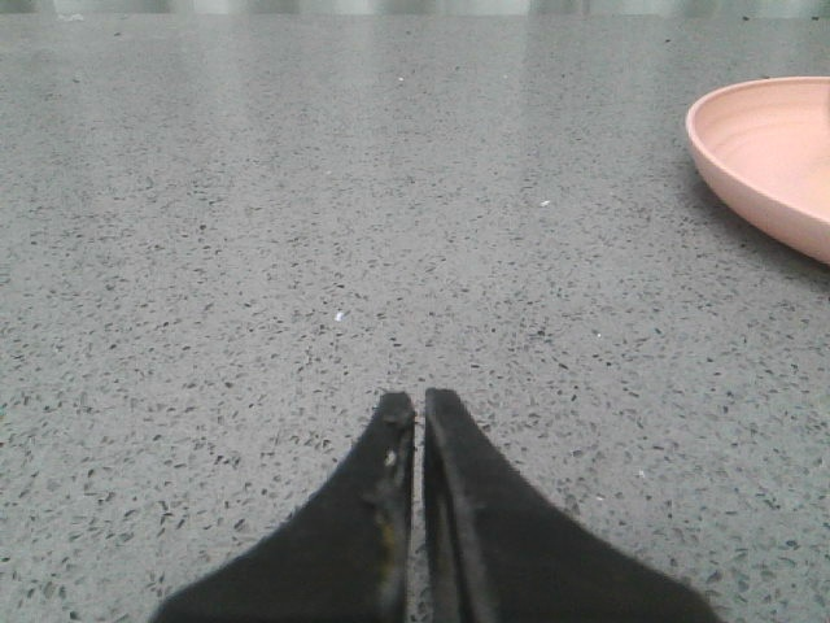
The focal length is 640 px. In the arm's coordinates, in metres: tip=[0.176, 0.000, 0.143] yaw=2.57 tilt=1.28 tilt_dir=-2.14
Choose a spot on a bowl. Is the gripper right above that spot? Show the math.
Bowl: at (759, 133)
Where the gripper would land: (407, 587)
Gap right in the image ~ 0.182 m
Gap up in the image ~ 0.244 m
Image right, in the arm's axes = (cos(yaw), sin(yaw)) = (cos(2.57), sin(2.57)) = (-0.841, 0.541)
Image up, in the arm's axes = (-sin(yaw), cos(yaw)) = (-0.541, -0.841)
Move = gap right * image right + gap up * image up = 0.182 * (-0.841, 0.541) + 0.244 * (-0.541, -0.841) = (-0.285, -0.107) m
New position = tip + move = (0.176, 0.000) + (-0.285, -0.107) = (-0.109, -0.107) m
Distance to move = sqrt((-0.285)**2 + (-0.107)**2) = 0.304 m
Lined up (within 0.02 m)? 0.304 >= 0.02, so no
